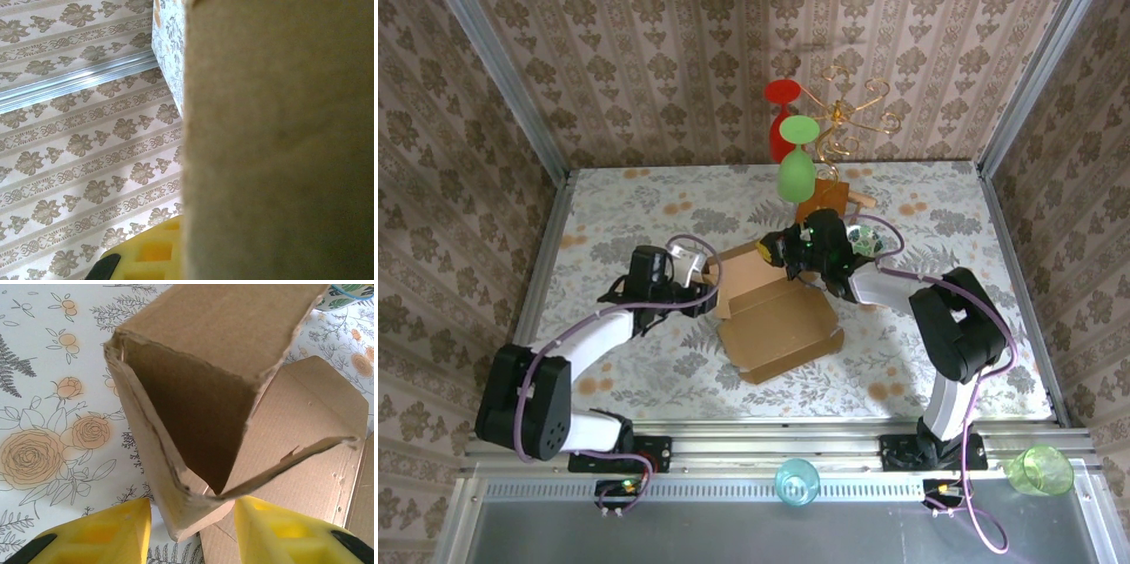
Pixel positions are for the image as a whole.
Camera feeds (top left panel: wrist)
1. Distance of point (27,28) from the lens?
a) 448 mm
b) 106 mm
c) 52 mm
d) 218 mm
a
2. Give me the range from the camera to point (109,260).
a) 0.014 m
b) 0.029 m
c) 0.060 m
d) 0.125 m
c
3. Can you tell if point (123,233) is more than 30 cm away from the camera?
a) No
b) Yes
b
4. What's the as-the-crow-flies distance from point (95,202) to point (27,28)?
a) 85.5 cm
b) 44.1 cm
b
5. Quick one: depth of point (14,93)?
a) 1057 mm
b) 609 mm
b
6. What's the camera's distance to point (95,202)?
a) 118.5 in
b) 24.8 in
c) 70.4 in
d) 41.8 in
b
